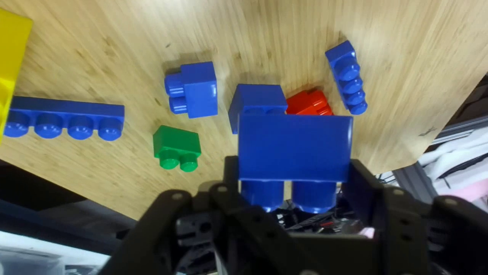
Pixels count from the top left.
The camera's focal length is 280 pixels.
Q: Pulled directly away from the camera, would the small green brick @ x=177, y=143 lead the way ahead of the small blue block @ x=295, y=147?
A: yes
Q: With a depth crop keeping only points farther than some threshold, which of the small green brick @ x=177, y=143 or the small blue block @ x=295, y=147 could be kept while the other is removed?
A: the small green brick
Q: If you extend the line from the small blue block @ x=295, y=147 through the small green brick @ x=177, y=143 beyond the small green brick @ x=177, y=143, does it keep heading right or left horizontally?
A: left
